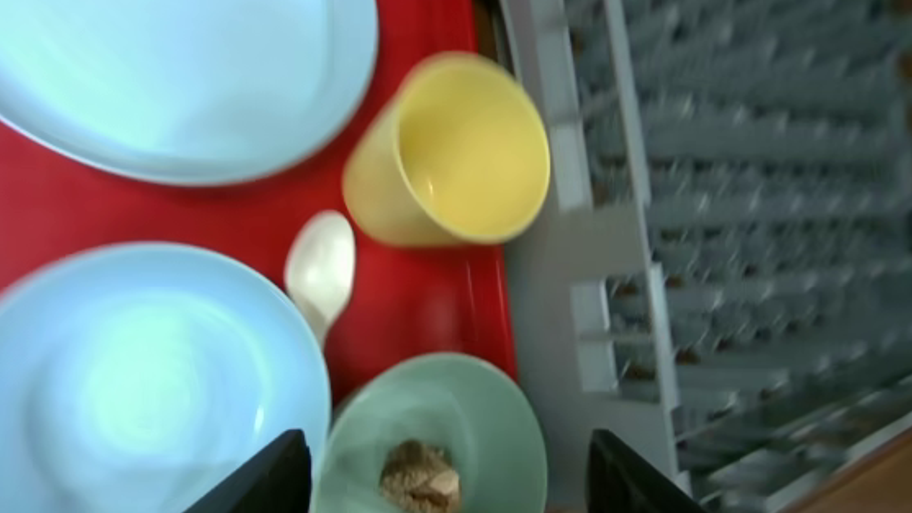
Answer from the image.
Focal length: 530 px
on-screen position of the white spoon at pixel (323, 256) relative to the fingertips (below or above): Above.
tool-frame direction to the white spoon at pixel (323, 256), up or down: Down.
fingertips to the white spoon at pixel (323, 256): 0.173 m.
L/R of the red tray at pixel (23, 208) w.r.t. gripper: Left.
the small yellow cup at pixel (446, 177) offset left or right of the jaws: Left: 0.003 m.
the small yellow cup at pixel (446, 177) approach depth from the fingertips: 0.205 m.
